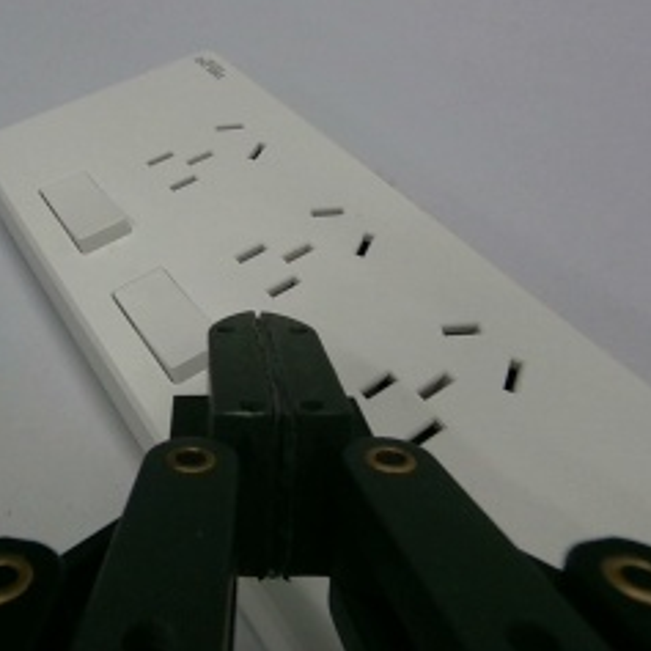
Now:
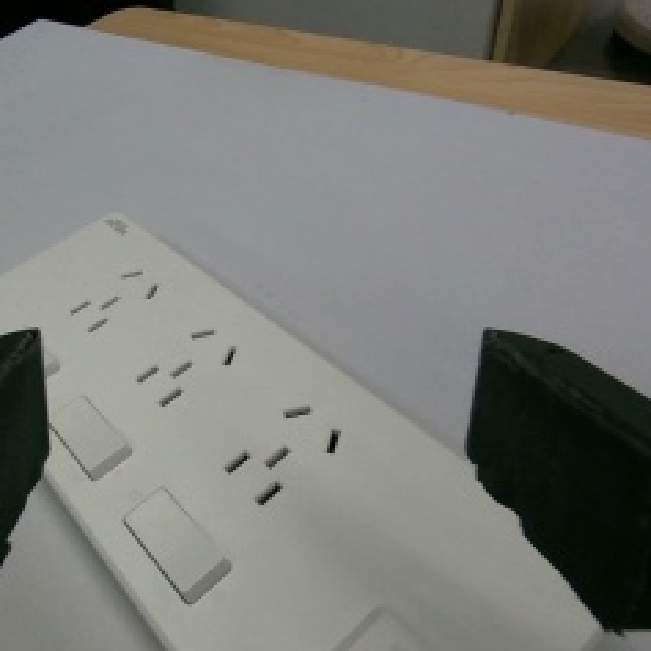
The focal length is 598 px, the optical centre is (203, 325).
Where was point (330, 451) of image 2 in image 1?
[509, 389]
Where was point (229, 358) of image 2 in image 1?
[363, 247]
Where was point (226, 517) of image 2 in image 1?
hidden
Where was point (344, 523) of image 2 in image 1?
[534, 489]
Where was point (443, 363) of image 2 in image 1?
[621, 298]
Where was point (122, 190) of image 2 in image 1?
[204, 38]
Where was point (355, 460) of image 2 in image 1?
[545, 404]
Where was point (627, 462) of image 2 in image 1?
on the gripper
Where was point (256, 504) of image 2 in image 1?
hidden
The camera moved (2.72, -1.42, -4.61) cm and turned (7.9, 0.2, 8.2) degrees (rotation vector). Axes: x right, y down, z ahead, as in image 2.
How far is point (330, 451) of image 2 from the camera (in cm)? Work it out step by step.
In image 1: (509, 389)
Lens distortion: small
Corrected for the turn = (509, 389) rotated by (-7.9, -0.2, -8.2) degrees = (524, 428)
Parallax in x = 524 - 330 = 194 px
Pixels from centre = 524 - 203 = 321 px
Depth = (focal length * move right - pixels from centre * move ahead) / parallax = (598 * 2.72 - 321 * (-4.61)) / 194 = (1626.56 - (-1479.81)) / 194 = 3106.37 / 194 = 16.0 cm
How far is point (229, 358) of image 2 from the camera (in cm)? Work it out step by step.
In image 1: (363, 247)
Lens distortion: small
Corrected for the turn = (363, 247) rotated by (-7.9, -0.2, -8.2) degrees = (352, 308)
Parallax in x = 352 - 229 = 123 px
Pixels from centre = 352 - 203 = 149 px
Depth = (focal length * move right - pixels from centre * move ahead) / parallax = (598 * 2.72 - 149 * (-4.61)) / 123 = (1626.56 - (-686.89)) / 123 = 2313.45 / 123 = 18.8 cm
